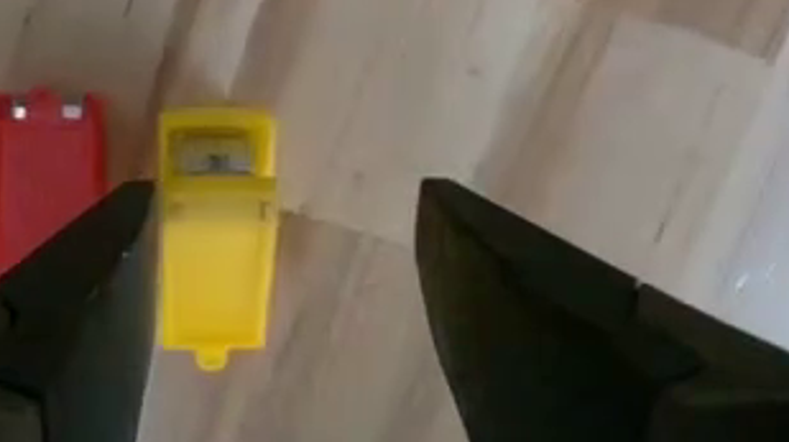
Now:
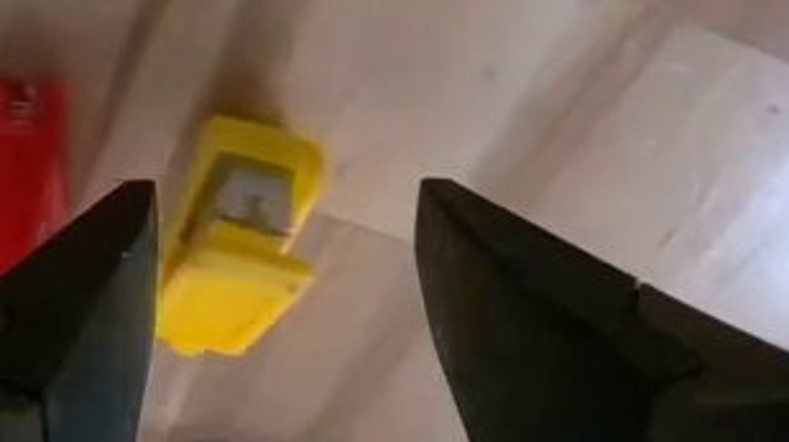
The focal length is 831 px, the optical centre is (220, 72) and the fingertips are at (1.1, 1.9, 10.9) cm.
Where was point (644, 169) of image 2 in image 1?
[623, 157]
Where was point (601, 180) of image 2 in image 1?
[585, 170]
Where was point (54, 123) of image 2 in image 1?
[100, 131]
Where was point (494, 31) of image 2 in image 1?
[471, 31]
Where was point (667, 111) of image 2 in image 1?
[630, 96]
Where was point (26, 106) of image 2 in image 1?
[78, 111]
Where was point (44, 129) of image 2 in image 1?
[93, 130]
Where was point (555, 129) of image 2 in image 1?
[538, 121]
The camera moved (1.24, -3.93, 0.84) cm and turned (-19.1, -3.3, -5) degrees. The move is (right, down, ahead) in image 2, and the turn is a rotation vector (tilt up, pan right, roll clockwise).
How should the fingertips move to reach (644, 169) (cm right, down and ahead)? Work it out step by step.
In image 1: (623, 157)
Lens distortion: small
Without the rotation = (623, 157) rotated by (19.1, 3.3, 5) degrees = (694, -86)
Parallax in y = -86 - 169 = -255 px
Pixels from centre = -86 - 72 = -158 px
Depth = (focal length * move down - pixels from centre * move ahead) / parallax = (831 * (-3.93) - (-158) * 0.84) / (-255) = (-3265.83 - (-132.72)) / (-255) = -3133.11 / (-255) = 12.3 cm
Right of the camera = (x - centre x) * depth / focal length = (644 - 220) * 12.3 / 831 = 6.3 cm
Down from the camera = (y - centre y) * depth / focal length = (169 - 72) * 12.3 / 831 = 1.4 cm
From the fingertips = (right, down, depth) - fingertips = (6.3, 1.4, 12.3) - (1.1, 1.9, 10.9) = (5.2, -0.5, 1.4) cm
Between the fingers? no
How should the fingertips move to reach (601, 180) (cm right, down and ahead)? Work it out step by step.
In image 1: (585, 170)
Lens distortion: small
Without the rotation = (585, 170) rotated by (19.1, 3.3, 5) degrees = (650, -76)
Parallax in y = -76 - 180 = -256 px
Pixels from centre = -76 - 72 = -148 px
Depth = (focal length * move down - pixels from centre * move ahead) / parallax = (831 * (-3.93) - (-148) * 0.84) / (-256) = (-3265.83 - (-124.32)) / (-256) = -3141.51 / (-256) = 12.3 cm
Right of the camera = (x - centre x) * depth / focal length = (601 - 220) * 12.3 / 831 = 5.6 cm
Down from the camera = (y - centre y) * depth / focal length = (180 - 72) * 12.3 / 831 = 1.6 cm
From the fingertips = (right, down, depth) - fingertips = (5.6, 1.6, 12.3) - (1.1, 1.9, 10.9) = (4.5, -0.3, 1.4) cm
Between the fingers? maybe
